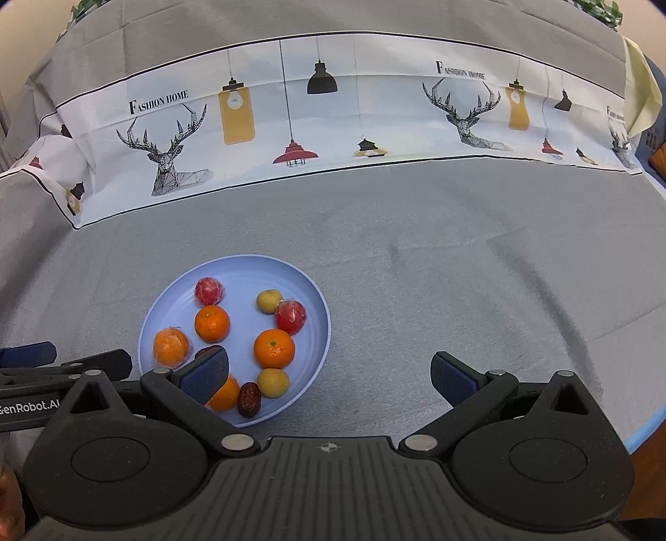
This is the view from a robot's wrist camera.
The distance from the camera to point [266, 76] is 0.49 metres.
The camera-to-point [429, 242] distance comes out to 0.38 metres.
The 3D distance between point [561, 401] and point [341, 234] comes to 0.35 metres.
